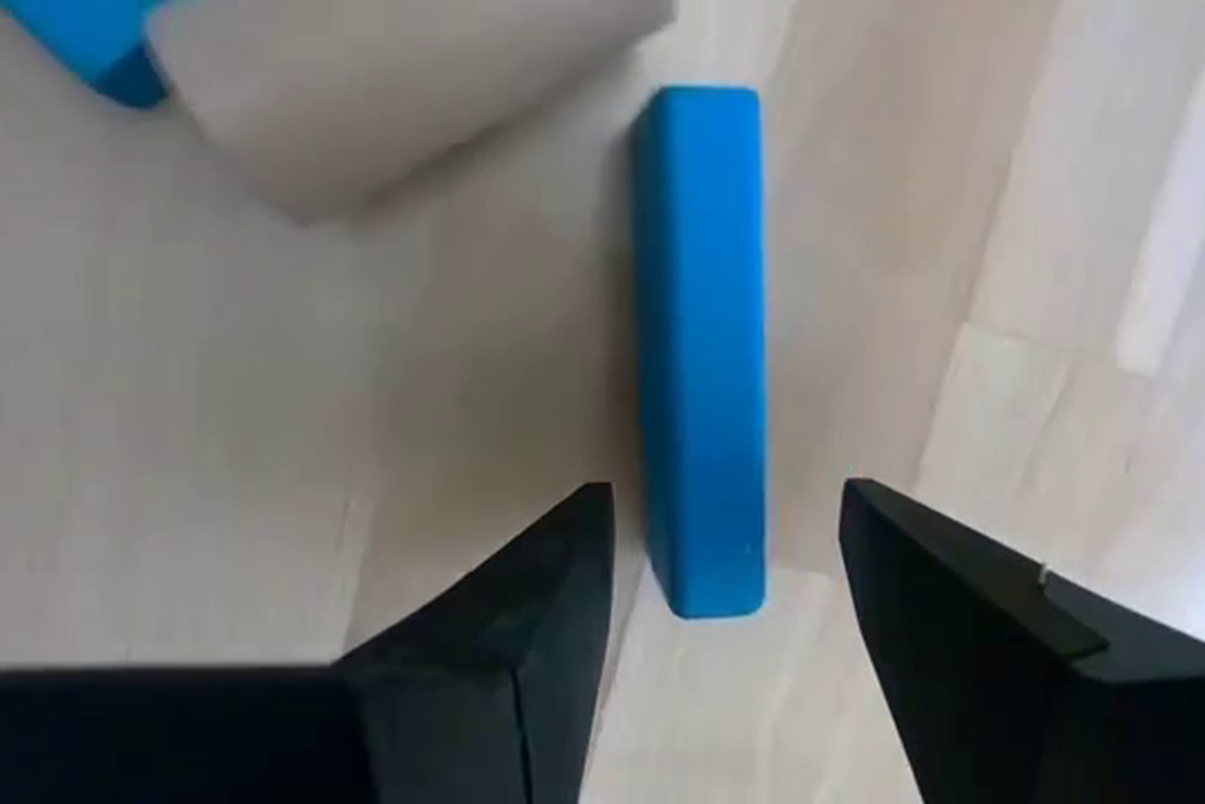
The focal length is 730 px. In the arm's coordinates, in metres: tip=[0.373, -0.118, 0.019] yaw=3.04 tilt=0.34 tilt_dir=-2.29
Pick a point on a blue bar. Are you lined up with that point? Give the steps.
Blue bar: at (699, 336)
Going straight down, the gripper lands at: (718, 525)
Error right in the image ≈ -0.005 m
Error up in the image ≈ 0.029 m
Image right, in the arm's axes = (cos(yaw), sin(yaw)) = (cos(3.04), sin(3.04)) = (-0.995, 0.101)
Image up, in the arm's axes = (-sin(yaw), cos(yaw)) = (-0.101, -0.995)
Move = error right * image right + error up * image up = -0.005 * (-0.995, 0.101) + 0.029 * (-0.101, -0.995) = (0.002, -0.029) m
Goal = tip + move = (0.373, -0.118) + (0.002, -0.029) = (0.375, -0.147) m
Distance to move = sqrt(0.002^2 + (-0.029)^2) = 0.029 m
Lined up (within 0.02 m)? 0.029 >= 0.02, so no
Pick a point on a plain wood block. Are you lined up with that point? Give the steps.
Plain wood block: at (405, 90)
Going straight down, the gripper lands at: (718, 525)
Error right in the image ≈ -0.043 m
Error up in the image ≈ 0.058 m
Image right, in the arm's axes = (cos(yaw), sin(yaw)) = (cos(3.04), sin(3.04)) = (-0.995, 0.101)
Image up, in the arm's axes = (-sin(yaw), cos(yaw)) = (-0.101, -0.995)
Move = error right * image right + error up * image up = -0.043 * (-0.995, 0.101) + 0.058 * (-0.101, -0.995) = (0.037, -0.062) m
Goal = tip + move = (0.373, -0.118) + (0.037, -0.062) = (0.410, -0.180) m
Distance to move = sqrt(0.037^2 + (-0.062)^2) = 0.072 m
Lined up (within 0.02 m)? 0.072 >= 0.02, so no
